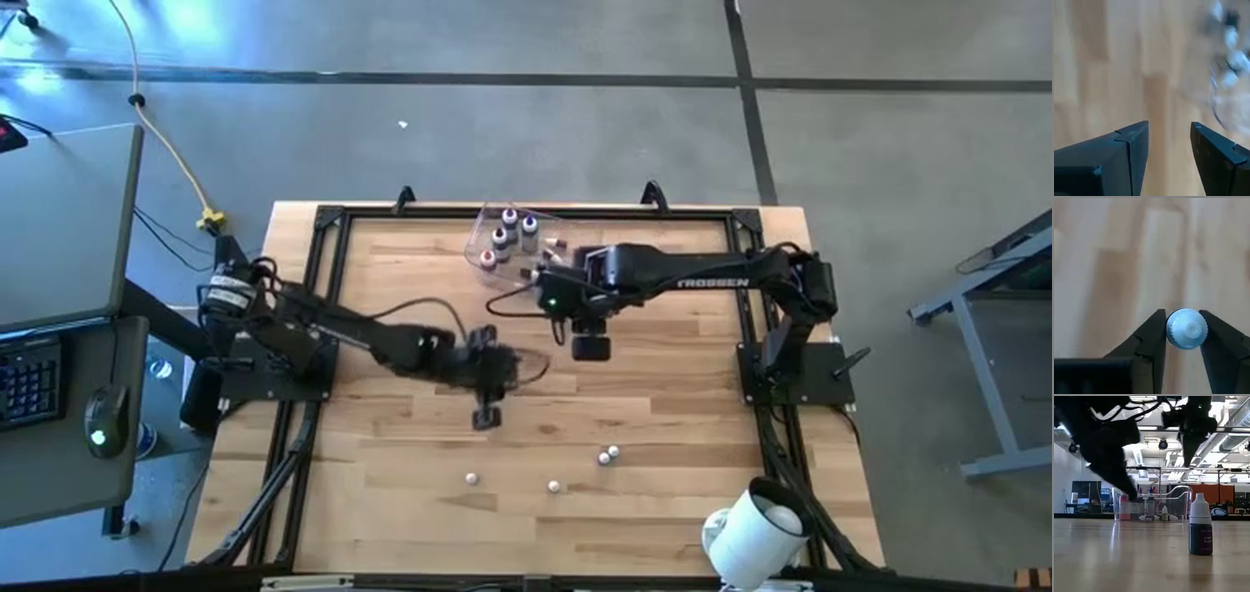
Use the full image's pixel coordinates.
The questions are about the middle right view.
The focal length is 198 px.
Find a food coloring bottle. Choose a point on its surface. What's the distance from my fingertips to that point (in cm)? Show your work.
Where the fingertips would meet: pixel (1186, 320), depth ~ 11.0 cm
Food coloring bottle: pixel (1186, 329), depth ~ 8.0 cm
Ahead = object depth - fingertip depth = 8.0 - 11.0 = -3.0 cm
Right of the fingertips ~ -0.3 cm
Down from the fingertips ~ -0.2 cm
Total distance = sqrt(ahead**2 + right**2 + down**2) = sqrt((-3.0)**2 + (-0.3)**2 + (-0.2)**2) = 3.0 cm
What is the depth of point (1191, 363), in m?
0.156
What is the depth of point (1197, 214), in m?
0.203
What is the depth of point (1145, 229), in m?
0.198
